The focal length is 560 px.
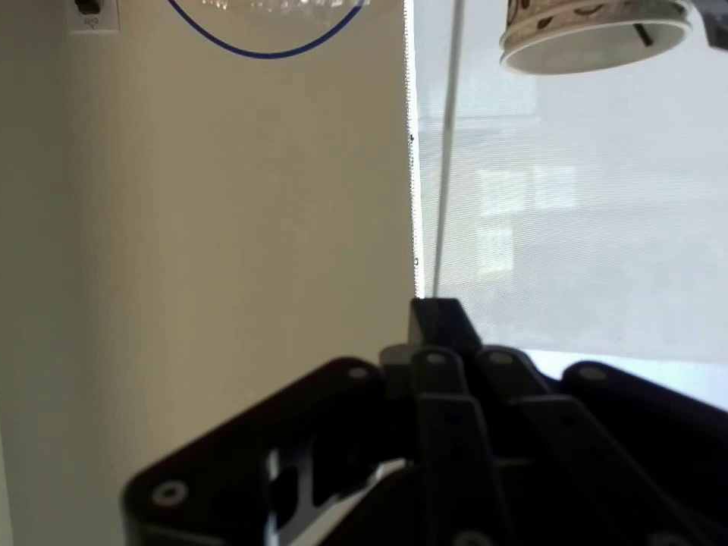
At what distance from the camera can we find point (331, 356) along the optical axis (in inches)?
34.49

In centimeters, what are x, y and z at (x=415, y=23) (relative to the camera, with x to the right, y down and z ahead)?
(7.9, -38.5, 86.5)

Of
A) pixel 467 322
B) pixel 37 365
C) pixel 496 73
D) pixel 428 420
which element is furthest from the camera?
pixel 496 73

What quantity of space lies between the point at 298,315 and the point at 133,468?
0.347 meters

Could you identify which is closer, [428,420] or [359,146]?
[428,420]

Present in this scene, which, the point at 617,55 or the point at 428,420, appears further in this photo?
the point at 617,55

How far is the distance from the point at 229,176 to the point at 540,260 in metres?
0.523

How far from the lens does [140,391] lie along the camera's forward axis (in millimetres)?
833

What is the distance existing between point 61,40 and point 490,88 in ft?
2.120

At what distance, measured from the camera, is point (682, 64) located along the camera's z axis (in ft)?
2.975

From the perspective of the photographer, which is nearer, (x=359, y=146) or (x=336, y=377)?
(x=336, y=377)

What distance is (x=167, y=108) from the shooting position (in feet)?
2.640

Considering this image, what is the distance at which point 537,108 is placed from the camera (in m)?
0.911

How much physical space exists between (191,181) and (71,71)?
0.226 m

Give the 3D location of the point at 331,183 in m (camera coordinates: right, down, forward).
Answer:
(-0.050, -0.138, 0.853)

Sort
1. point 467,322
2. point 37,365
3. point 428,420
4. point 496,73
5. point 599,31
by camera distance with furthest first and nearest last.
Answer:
point 496,73 → point 37,365 → point 599,31 → point 467,322 → point 428,420

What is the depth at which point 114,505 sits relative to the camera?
0.078 m

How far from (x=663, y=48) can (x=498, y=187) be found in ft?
2.063

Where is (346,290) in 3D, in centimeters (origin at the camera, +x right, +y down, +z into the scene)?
(-2.7, 2.7, 87.1)

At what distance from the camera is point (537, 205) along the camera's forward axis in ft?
3.054

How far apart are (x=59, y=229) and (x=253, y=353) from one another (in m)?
0.339

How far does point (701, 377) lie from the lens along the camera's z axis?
98.5 cm

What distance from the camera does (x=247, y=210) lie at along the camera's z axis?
83.5 centimetres
